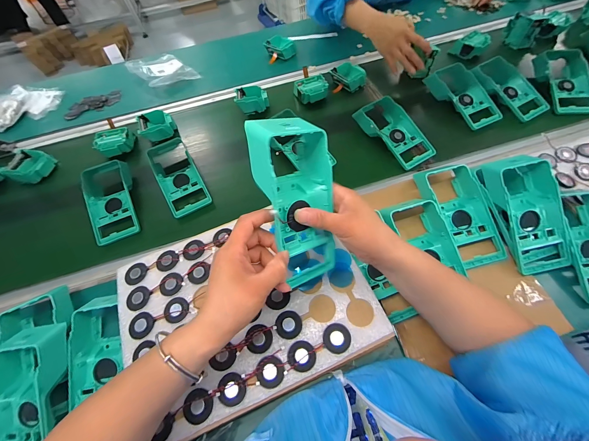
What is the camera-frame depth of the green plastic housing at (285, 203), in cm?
31.4
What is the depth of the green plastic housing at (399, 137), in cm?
58.6
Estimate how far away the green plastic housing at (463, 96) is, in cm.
62.5
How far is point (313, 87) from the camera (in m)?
0.67
